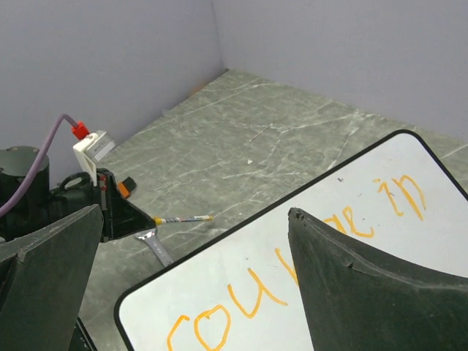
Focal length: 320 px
**Is the whiteboard located at 191,310 at a distance of less than 50 cm from the tips of the gripper fingers? Reply YES or NO.**
YES

